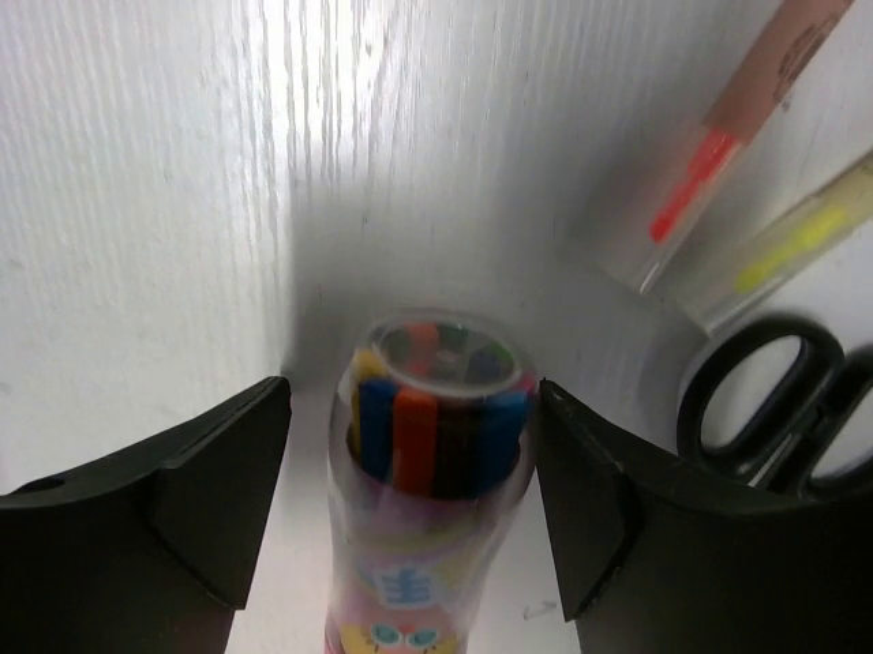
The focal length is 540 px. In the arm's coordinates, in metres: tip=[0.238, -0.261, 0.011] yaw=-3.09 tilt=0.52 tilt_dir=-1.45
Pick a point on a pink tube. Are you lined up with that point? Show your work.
Pink tube: pixel (434, 457)
Spot straight below the gripper: (406, 392)
Gap right in the picture ~ 0.009 m
Gap up in the picture ~ 0.007 m, ignoring height (the point only appears below the landing spot because of the viewpoint)
Picture right, in the arm's axes = (cos(yaw), sin(yaw)) = (cos(-3.09), sin(-3.09)) = (-0.999, -0.052)
Picture up, in the arm's axes = (-sin(yaw), cos(yaw)) = (0.052, -0.999)
Move = gap right * picture right + gap up * picture up = 0.009 * (-0.999, -0.052) + 0.007 * (0.052, -0.999) = (-0.009, -0.007) m
Target = tip + move = (0.238, -0.261) + (-0.009, -0.007) = (0.229, -0.268) m
Length of the move = sqrt((-0.009)**2 + (-0.007)**2) = 0.011 m
Lined up (within 0.02 m)? 0.011 < 0.02, so yes
